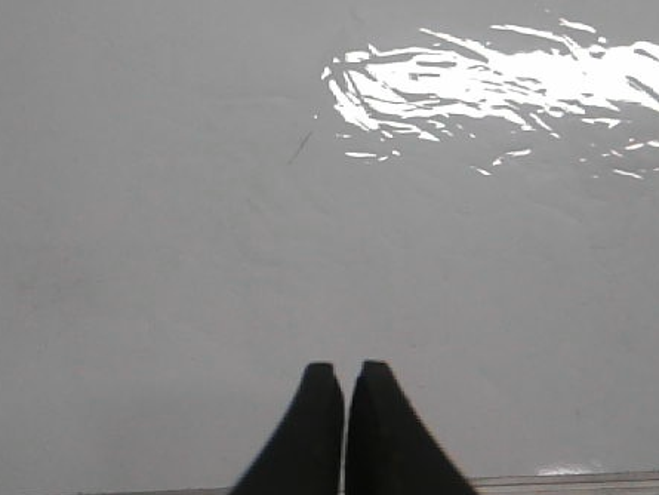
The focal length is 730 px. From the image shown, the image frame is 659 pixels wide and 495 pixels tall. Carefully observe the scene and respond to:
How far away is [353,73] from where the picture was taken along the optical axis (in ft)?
0.992

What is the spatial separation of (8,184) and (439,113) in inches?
6.85

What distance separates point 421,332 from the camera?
278 mm

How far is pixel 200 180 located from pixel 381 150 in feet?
0.241

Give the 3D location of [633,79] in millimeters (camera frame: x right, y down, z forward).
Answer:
(128, -71, 303)

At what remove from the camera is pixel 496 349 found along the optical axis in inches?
10.91

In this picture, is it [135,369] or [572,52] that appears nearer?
[135,369]

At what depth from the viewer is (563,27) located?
1.014ft

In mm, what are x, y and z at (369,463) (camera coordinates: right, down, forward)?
(5, 25, 88)

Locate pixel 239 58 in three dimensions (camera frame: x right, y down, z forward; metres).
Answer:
(-0.038, -0.079, 0.303)

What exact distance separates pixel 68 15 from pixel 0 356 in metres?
0.142

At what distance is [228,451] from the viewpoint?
0.270 meters

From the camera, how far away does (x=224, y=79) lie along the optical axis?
0.301 metres

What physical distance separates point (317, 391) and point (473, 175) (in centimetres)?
20.6

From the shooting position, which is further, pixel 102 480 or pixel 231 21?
pixel 231 21

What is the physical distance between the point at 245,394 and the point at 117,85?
5.35 inches

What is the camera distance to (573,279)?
28.3 cm

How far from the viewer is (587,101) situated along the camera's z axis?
0.300 meters

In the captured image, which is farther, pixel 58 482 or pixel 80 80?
pixel 80 80

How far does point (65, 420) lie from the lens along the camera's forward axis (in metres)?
0.271

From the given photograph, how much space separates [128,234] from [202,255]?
30 mm
